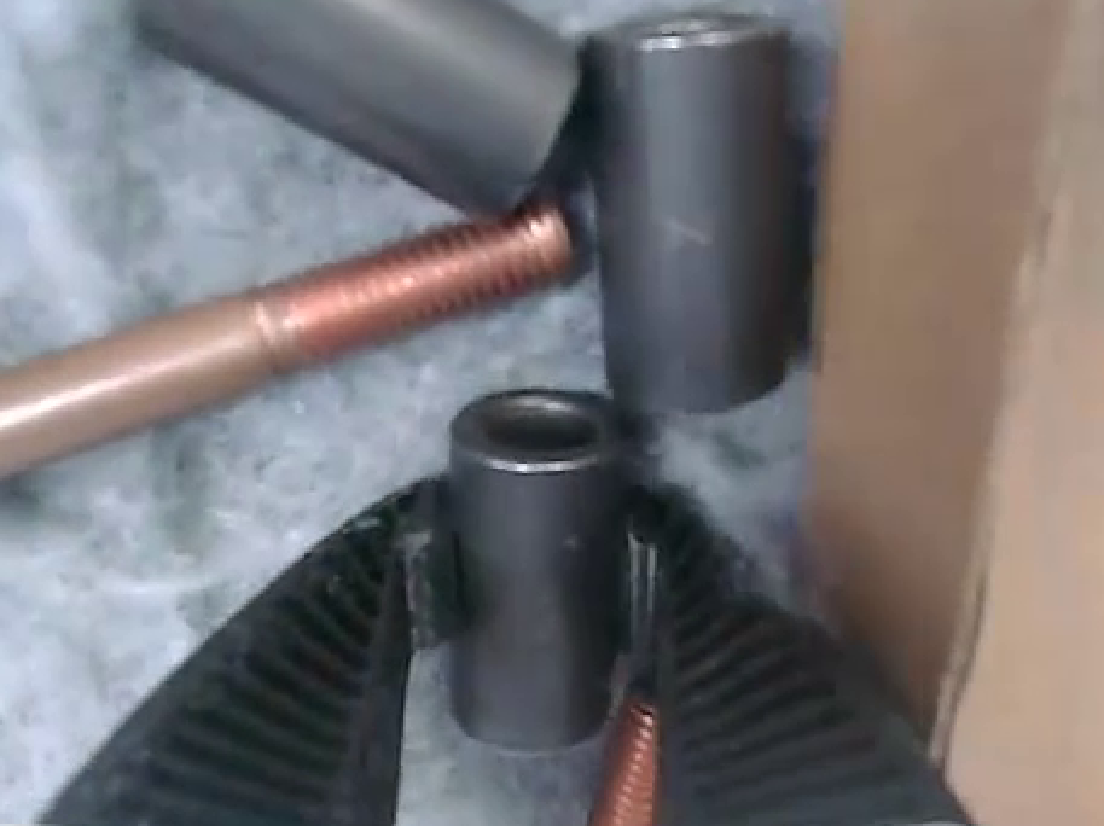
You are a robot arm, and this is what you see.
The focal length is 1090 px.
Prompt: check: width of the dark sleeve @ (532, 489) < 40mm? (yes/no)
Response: Yes.

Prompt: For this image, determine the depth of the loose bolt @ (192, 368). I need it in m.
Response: About 0.112m.

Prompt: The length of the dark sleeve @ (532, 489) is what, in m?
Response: About 0.039m.

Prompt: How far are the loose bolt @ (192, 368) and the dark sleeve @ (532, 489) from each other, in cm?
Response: About 3.8cm.

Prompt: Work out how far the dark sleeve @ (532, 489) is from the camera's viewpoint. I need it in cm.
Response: About 10.5cm.

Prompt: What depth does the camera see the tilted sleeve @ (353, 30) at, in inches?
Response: About 3.9in.

